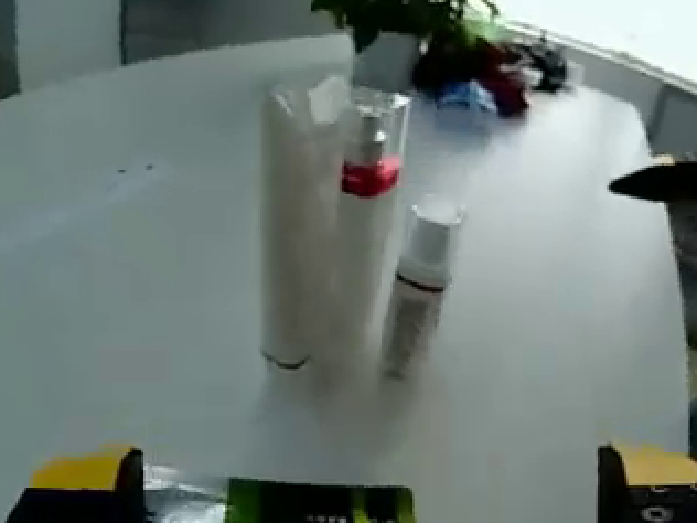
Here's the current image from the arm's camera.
- measured depth of point (325,435): 25 cm
- point (14,477) distance to camera: 19 cm
- closer one (point (265,351), point (43,162)): point (265,351)
- more distant: point (504,285) or point (475,102): point (475,102)
- range to point (45,488): 8 cm
